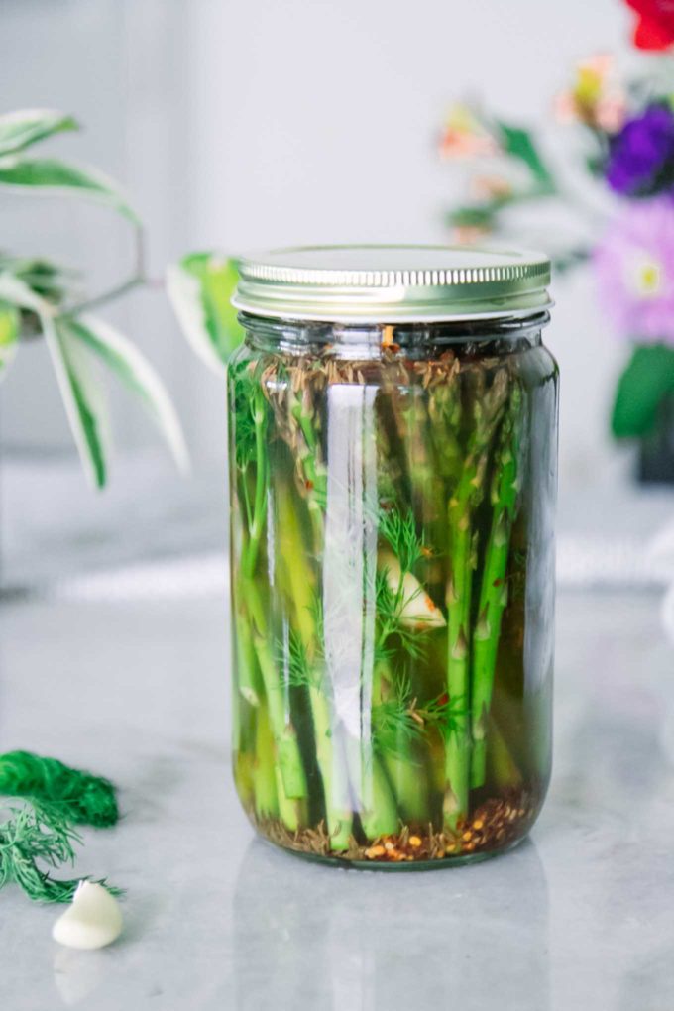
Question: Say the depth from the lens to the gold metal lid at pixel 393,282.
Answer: Roughly 56.0 centimeters

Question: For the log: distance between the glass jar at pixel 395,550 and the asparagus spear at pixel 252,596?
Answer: Roughly 5.3 centimeters

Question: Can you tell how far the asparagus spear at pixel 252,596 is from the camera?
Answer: Roughly 61.1 centimeters

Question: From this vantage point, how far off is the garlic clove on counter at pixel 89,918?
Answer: Roughly 56.5 centimeters

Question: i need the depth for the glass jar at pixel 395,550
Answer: Roughly 58.2 centimeters

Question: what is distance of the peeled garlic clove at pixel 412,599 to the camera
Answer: Roughly 58.3 centimeters

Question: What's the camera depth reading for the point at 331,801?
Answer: Roughly 59.9 centimeters

